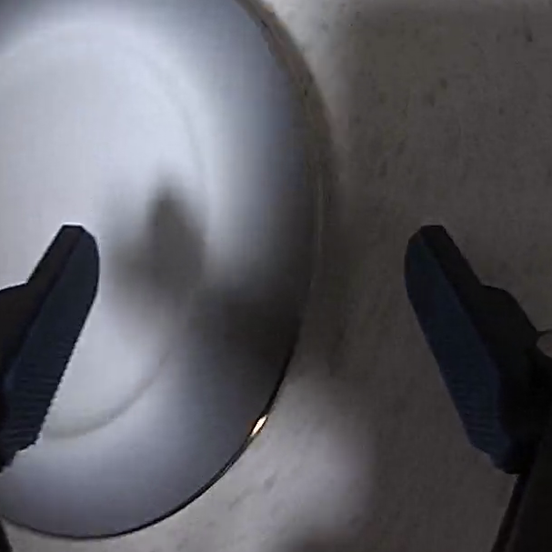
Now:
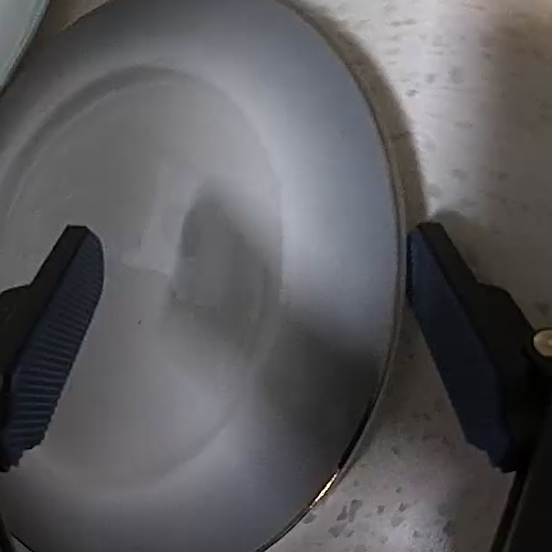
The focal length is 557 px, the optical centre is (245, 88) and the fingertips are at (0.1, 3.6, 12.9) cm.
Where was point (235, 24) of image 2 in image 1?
out of view
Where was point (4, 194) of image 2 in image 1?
out of view
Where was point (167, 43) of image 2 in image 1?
[55, 16]
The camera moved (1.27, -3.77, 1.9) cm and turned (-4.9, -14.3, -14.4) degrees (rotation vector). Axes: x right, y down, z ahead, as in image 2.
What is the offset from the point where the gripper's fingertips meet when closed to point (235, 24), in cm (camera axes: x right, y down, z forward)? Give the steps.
In image 1: out of view, so can't triangulate
Depth by eye ≈ 16.9 cm
Right of the camera = (x - centre x) * depth / focal length = (235 - 245) * 16.9 / 557 = -0.3 cm
Down from the camera = (y - centre y) * depth / focal length = (24 - 88) * 16.9 / 557 = -1.9 cm
Offset = (right, down, depth) - fingertips = (-0.3, -1.9, 16.9) - (0.1, 3.6, 12.9) = (-0.4, -5.5, 4.0) cm
Between the fingers? no
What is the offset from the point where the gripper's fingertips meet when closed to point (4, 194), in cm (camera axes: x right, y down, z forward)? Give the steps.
In image 1: out of view, so can't triangulate
Depth by eye ≈ 21.6 cm
Right of the camera ≈ -10.2 cm
Down from the camera ≈ 4.4 cm
Offset = (right, down, depth) - fingertips = (-10.2, 4.4, 21.6) - (0.1, 3.6, 12.9) = (-10.3, 0.8, 8.7) cm
Between the fingers? no
